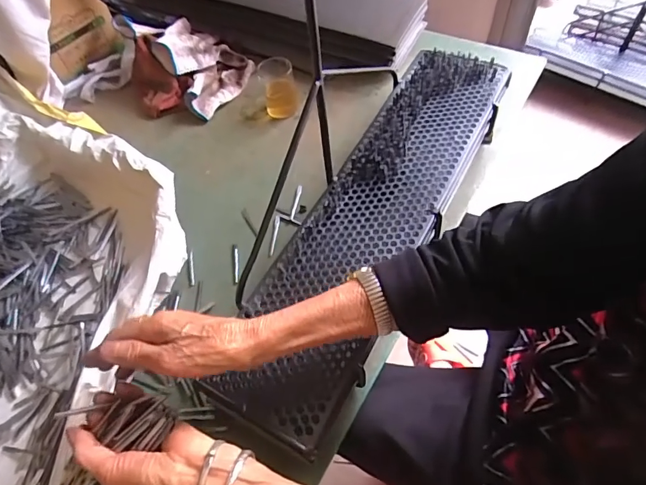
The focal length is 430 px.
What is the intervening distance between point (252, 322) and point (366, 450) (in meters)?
0.250

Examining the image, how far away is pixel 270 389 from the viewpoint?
432 mm

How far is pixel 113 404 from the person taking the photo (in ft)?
1.250

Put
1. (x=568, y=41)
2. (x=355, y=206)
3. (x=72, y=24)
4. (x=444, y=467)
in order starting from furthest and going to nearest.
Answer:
(x=568, y=41)
(x=72, y=24)
(x=355, y=206)
(x=444, y=467)

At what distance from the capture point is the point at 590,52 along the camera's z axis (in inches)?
55.83

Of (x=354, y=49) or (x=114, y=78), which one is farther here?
(x=114, y=78)

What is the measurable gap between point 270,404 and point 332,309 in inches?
5.06

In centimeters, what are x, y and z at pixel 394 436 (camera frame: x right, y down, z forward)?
(8.2, 22.2, 49.7)

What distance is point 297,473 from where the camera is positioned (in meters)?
0.462

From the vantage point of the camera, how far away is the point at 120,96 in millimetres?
832

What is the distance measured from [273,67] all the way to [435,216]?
401 mm

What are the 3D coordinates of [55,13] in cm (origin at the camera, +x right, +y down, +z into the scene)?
(-47.2, -40.4, 76.6)

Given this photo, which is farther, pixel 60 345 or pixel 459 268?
pixel 60 345

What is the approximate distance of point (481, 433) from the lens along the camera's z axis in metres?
0.482

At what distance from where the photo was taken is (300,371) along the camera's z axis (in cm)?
43.9

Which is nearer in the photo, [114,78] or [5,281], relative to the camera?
[5,281]

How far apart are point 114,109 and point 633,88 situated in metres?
1.446

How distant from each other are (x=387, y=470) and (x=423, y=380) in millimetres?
117

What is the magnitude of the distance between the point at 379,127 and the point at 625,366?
0.394 m

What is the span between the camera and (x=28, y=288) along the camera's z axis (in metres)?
0.600

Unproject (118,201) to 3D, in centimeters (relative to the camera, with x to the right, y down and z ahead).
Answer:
(-31.2, -6.3, 66.3)

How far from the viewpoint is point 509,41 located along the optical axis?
5.933ft

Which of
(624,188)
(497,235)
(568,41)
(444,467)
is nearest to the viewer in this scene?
(624,188)
